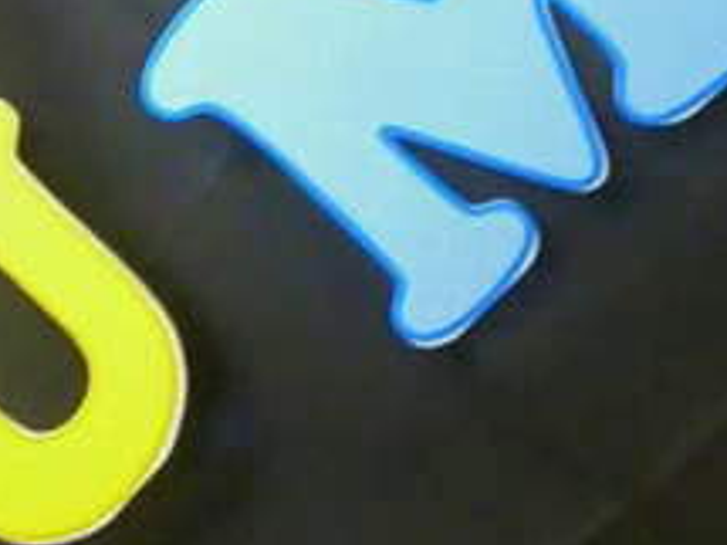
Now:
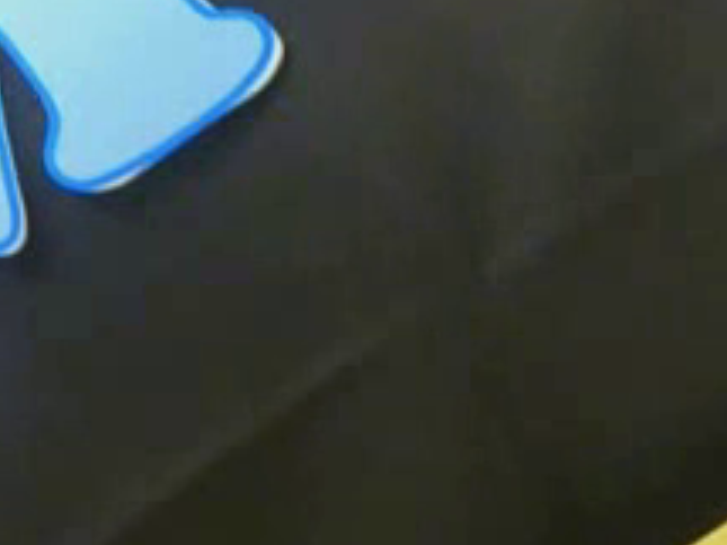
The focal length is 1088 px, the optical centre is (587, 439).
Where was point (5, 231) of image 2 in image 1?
[587, 169]
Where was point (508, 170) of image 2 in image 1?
out of view
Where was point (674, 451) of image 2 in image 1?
out of view
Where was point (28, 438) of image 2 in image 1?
[634, 354]
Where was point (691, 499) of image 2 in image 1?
out of view
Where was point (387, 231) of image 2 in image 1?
out of view
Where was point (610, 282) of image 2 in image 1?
out of view
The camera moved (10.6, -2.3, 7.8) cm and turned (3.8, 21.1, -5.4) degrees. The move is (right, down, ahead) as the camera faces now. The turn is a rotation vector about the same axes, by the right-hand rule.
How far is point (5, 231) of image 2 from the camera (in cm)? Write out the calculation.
Same point in image 1: (587, 169)
Lens distortion: too large to triangulate
Depth by eye: about 52.7 cm
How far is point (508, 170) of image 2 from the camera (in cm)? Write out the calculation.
Same point in image 1: out of view, so can't triangulate
Depth by eye: about 57.3 cm
